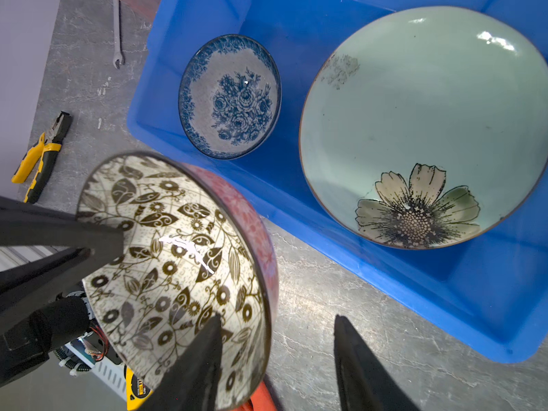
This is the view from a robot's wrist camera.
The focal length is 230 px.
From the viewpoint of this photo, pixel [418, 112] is 20.9 centimetres away.
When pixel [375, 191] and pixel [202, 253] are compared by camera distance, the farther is pixel [375, 191].
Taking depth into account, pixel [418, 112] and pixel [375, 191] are 7.7 centimetres apart.
